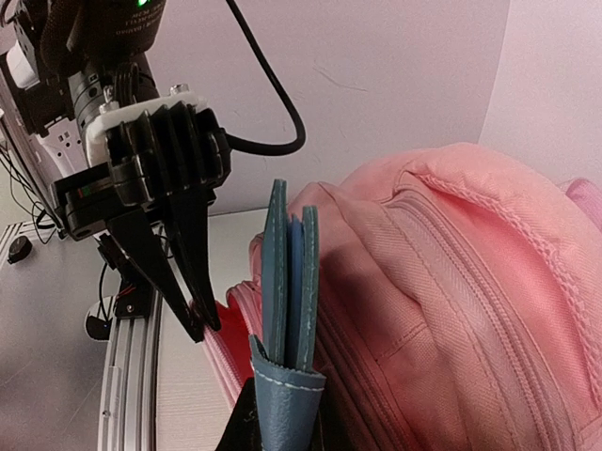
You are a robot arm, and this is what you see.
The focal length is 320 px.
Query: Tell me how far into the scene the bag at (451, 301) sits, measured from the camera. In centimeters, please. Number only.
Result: 10.2
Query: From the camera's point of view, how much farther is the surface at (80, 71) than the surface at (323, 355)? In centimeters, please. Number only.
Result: 4.3
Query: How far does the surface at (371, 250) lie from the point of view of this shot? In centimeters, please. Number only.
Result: 13.2
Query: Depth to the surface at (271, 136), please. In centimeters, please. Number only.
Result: 63.8
